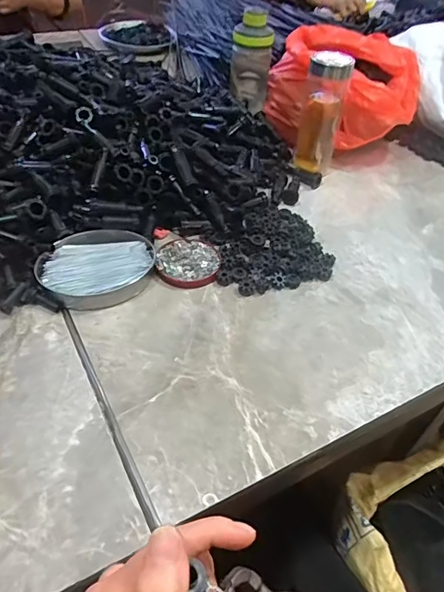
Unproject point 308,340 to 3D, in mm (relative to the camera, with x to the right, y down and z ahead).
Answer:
(96, 49, 517)

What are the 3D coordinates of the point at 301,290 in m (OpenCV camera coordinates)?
(0.097, -0.007, 0.573)

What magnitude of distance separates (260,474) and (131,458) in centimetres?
11.3

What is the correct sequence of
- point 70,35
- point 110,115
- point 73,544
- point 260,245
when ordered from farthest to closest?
point 70,35
point 110,115
point 260,245
point 73,544

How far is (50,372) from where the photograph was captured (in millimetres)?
460

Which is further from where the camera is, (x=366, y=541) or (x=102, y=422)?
(x=366, y=541)

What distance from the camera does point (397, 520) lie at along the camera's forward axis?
0.611 metres

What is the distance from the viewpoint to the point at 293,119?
786 millimetres

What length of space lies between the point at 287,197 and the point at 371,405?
34.7 cm

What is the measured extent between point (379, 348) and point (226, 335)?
16.9 centimetres

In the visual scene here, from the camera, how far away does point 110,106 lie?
2.260 feet

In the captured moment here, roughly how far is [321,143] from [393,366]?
40.0cm

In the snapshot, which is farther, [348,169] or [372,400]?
[348,169]

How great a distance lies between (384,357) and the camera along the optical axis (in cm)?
50.3

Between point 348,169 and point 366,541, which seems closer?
point 366,541

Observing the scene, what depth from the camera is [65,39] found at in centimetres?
109.9

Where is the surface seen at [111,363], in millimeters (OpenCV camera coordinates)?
(-113, 68, 474)

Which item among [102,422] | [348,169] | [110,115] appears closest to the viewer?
[102,422]

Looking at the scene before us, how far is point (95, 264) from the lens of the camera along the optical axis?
55.3 centimetres

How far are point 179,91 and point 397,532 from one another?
0.754 metres

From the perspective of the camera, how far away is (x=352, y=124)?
754 mm

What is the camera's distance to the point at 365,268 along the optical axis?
1.998ft

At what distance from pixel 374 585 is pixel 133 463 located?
0.363 m
